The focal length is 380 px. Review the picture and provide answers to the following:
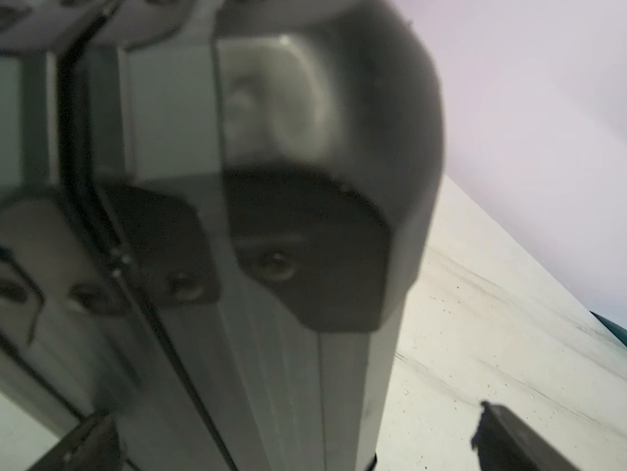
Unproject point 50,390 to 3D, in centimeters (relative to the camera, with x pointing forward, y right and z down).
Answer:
(8.4, -5.8, 3.2)

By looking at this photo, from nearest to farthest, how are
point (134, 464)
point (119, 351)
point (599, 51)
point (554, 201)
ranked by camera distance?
point (119, 351) → point (134, 464) → point (599, 51) → point (554, 201)

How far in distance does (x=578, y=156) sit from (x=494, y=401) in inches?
15.38

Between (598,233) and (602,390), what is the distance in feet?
0.696

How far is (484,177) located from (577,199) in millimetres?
131

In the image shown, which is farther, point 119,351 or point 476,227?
point 476,227

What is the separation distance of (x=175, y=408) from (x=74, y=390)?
0.023 metres

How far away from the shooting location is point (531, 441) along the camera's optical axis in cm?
8.4

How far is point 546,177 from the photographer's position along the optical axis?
0.607 metres

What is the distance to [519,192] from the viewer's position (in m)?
0.632

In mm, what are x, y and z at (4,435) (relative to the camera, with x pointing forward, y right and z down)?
(181, -147, 88)

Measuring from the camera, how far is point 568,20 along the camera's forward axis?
1.787 feet

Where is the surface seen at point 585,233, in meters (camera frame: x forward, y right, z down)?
(0.599, 0.407, -0.005)

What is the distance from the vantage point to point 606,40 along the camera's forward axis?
529 mm

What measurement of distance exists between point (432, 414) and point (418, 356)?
50 millimetres

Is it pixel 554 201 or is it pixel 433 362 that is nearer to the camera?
pixel 433 362

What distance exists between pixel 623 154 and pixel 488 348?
1.143 feet

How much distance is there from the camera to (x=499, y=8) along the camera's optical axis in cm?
58.4

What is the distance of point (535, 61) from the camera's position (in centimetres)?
57.7

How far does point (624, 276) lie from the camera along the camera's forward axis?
1.926 ft

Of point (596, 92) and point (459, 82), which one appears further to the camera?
point (459, 82)

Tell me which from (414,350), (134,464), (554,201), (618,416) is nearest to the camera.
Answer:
(134,464)

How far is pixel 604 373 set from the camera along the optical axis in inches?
20.69
